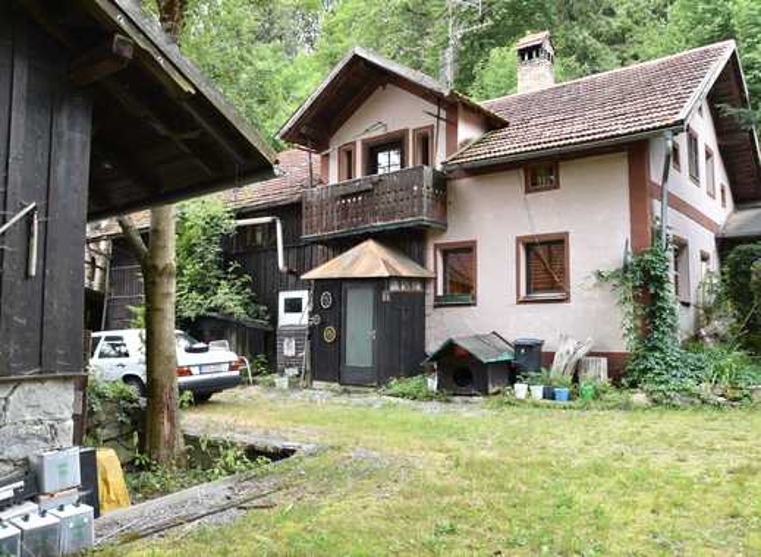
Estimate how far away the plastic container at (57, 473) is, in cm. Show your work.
Endpoints: (34, 470), (81, 470)
Real span ≈ 28.4 cm
Span in pixels = 81 − 34 = 47 px
Focal length ≈ 650 px
Distance = focal length × real span / span in pixels = 650 × 28.4 / 47 = 392.8 cm
